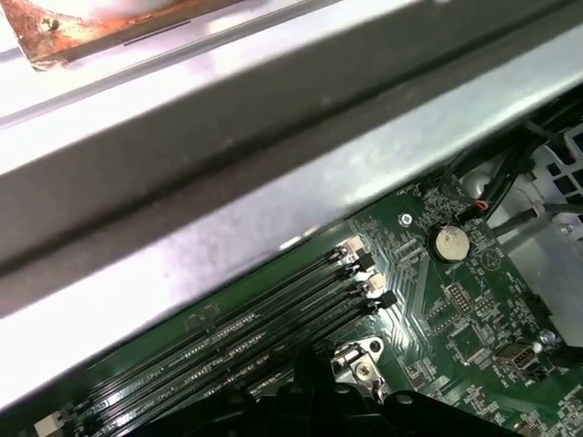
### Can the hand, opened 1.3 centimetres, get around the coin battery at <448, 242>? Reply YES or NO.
NO

